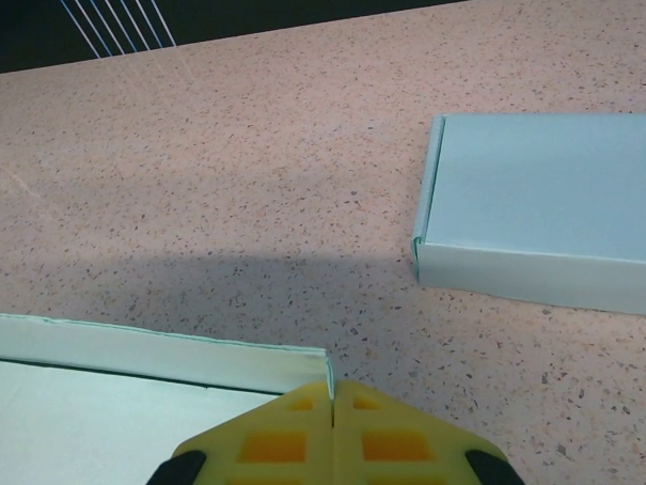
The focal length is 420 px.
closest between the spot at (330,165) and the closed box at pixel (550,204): The closed box at pixel (550,204).
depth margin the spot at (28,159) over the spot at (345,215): 14.0 centimetres.
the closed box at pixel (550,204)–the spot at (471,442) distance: 17.6 centimetres.
